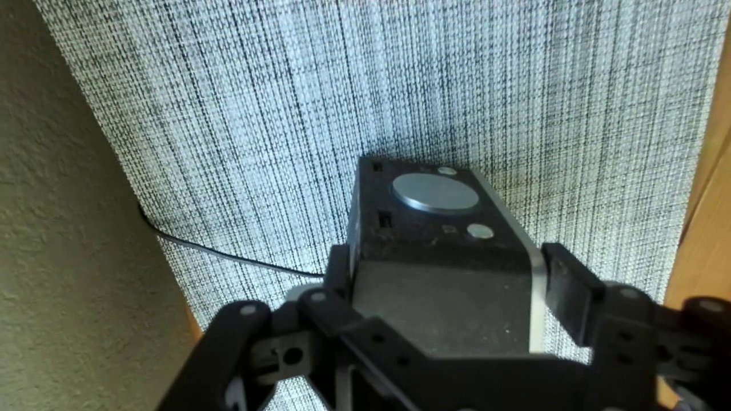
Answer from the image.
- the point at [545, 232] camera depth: 27.9 cm.
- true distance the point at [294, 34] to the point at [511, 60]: 11.4 cm.
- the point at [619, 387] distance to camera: 7.5 cm.
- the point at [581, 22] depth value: 21.9 cm.
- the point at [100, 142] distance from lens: 31.9 cm.
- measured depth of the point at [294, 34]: 20.1 cm.
